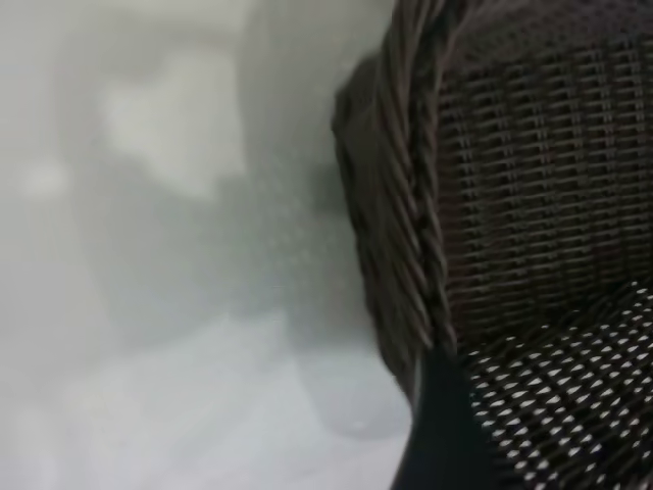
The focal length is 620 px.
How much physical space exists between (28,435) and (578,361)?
0.238 m

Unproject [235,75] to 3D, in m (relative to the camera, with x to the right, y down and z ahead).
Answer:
(-0.039, -0.070, 0.248)

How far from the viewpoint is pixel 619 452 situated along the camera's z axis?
0.822ft

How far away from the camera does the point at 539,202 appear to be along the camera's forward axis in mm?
304

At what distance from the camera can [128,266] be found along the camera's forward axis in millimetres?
245

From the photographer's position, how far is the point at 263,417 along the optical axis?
28.2 centimetres

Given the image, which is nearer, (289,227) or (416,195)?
(416,195)

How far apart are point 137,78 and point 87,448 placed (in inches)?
5.76

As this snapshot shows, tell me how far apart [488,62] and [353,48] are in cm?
6.0

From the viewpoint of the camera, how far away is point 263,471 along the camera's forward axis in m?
0.287

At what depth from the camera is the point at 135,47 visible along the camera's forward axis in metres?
0.231

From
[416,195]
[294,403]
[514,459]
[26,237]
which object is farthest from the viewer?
[294,403]

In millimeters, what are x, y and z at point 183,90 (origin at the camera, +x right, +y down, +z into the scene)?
(-58, -62, 241)

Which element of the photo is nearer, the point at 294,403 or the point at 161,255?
the point at 161,255

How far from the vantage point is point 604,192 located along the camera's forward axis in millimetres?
319

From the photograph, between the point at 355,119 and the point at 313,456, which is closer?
the point at 355,119

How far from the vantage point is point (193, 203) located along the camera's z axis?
25.1 centimetres

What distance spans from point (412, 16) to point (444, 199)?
126 millimetres

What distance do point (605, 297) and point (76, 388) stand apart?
0.844 feet

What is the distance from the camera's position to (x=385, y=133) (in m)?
0.174

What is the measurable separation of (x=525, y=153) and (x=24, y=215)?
21.5 centimetres

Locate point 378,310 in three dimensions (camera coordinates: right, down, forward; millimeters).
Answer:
(19, 25, 269)

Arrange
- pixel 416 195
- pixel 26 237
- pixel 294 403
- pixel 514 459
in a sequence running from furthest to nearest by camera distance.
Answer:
pixel 294 403, pixel 514 459, pixel 26 237, pixel 416 195
